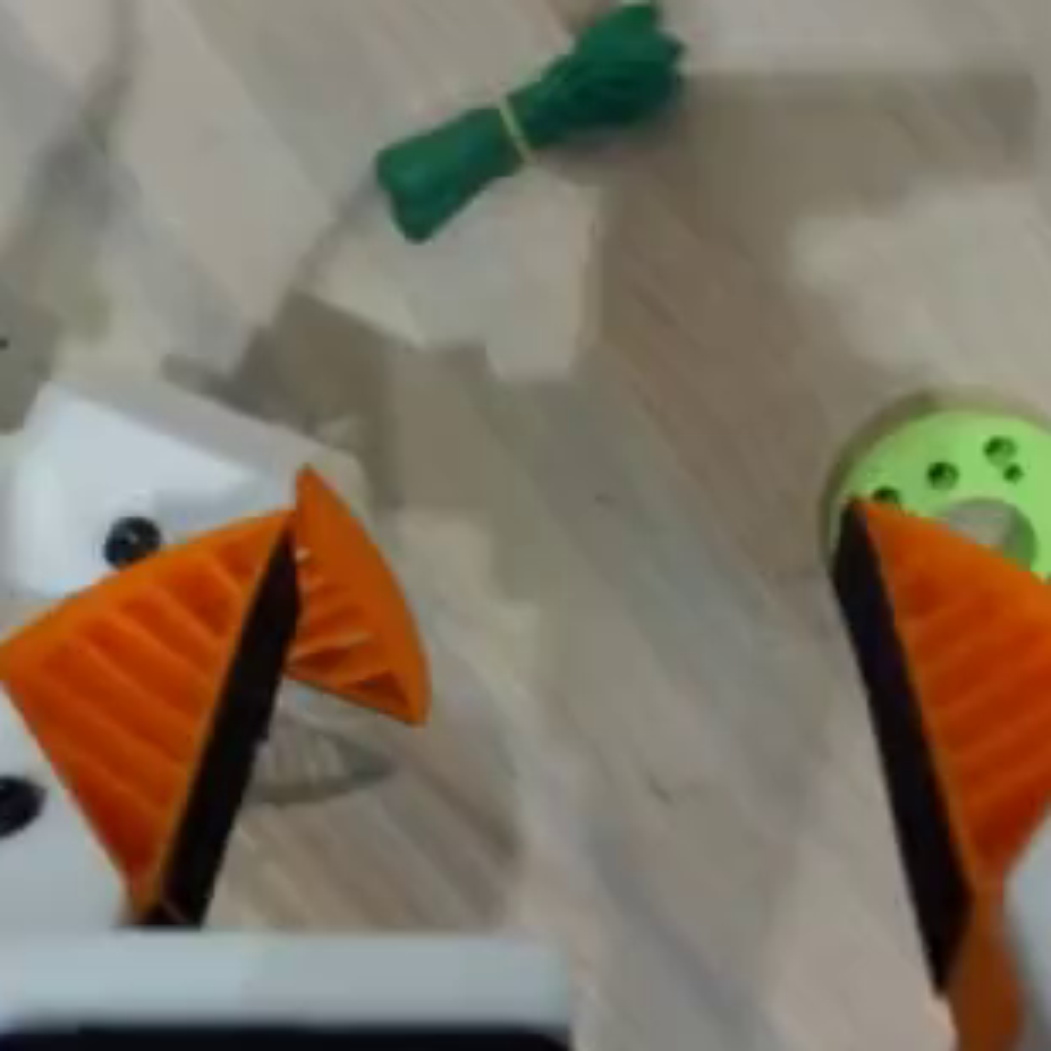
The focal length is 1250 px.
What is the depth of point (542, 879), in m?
0.456
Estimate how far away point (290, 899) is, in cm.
46.4
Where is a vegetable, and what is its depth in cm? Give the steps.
Pixel: (532, 124)
Edges: (383, 193), (680, 42)
Span in pixels = sqrt((680 - 383)^2 + (193 - 42)^2) = 333 px
Physical span: about 9.7 cm
Distance = focal length * physical span / span in pixels = 1250 * 9.7 / 333 = 36.4 cm
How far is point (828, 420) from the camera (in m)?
0.409
